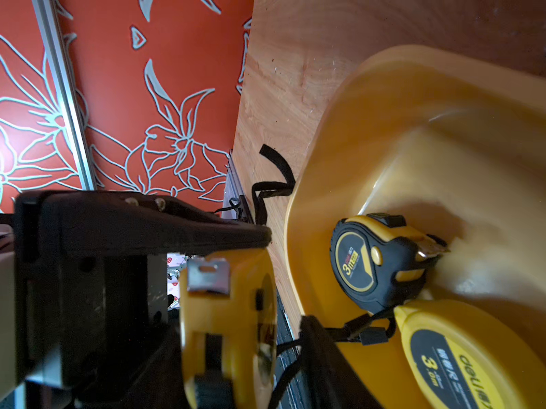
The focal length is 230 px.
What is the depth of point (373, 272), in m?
0.145
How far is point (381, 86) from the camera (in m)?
0.125
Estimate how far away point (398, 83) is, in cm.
12.1
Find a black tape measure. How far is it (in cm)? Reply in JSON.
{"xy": [383, 254], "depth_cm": 13.9}
